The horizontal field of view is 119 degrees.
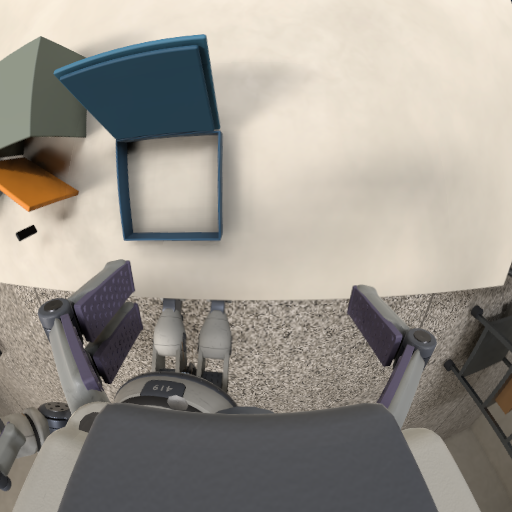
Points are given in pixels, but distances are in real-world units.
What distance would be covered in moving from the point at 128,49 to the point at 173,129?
0.125 metres

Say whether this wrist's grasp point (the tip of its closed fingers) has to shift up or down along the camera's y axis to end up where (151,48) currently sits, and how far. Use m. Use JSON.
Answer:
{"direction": "up", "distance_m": 0.179}

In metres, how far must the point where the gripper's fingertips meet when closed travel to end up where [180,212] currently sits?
0.239

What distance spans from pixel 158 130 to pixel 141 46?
126 millimetres

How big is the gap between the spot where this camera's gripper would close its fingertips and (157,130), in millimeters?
230

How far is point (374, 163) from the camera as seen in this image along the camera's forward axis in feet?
1.024

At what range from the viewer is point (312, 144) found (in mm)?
302

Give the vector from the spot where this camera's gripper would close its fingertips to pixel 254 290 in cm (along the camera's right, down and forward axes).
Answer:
(0.5, 3.0, 25.2)

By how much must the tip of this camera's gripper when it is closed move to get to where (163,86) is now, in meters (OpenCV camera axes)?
(-0.074, -0.172, 0.040)

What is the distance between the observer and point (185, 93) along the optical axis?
0.605ft

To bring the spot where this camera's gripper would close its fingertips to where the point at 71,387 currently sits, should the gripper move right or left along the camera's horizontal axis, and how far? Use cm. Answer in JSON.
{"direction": "left", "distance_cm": 4.0}

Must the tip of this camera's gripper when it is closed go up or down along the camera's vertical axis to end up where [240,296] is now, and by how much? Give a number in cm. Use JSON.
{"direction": "down", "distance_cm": 4.0}

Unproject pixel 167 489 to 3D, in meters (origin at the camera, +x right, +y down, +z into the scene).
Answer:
(-0.007, 0.017, 0.012)

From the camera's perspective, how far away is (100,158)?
29.3 cm

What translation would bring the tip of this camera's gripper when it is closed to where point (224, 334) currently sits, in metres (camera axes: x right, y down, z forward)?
(-0.090, 0.217, 0.597)

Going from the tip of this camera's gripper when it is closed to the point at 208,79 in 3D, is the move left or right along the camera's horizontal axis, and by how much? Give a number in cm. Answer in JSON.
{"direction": "left", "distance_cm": 3.4}

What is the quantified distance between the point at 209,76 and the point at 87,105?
12.7cm

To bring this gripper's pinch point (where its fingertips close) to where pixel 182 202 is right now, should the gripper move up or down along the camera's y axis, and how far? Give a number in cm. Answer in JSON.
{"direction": "up", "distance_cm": 9.8}

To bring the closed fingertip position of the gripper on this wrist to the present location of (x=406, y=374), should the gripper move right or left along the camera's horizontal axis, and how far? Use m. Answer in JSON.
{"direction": "right", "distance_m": 0.058}

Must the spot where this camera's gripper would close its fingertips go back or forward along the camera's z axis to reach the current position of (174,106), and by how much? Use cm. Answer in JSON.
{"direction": "forward", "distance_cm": 7.2}
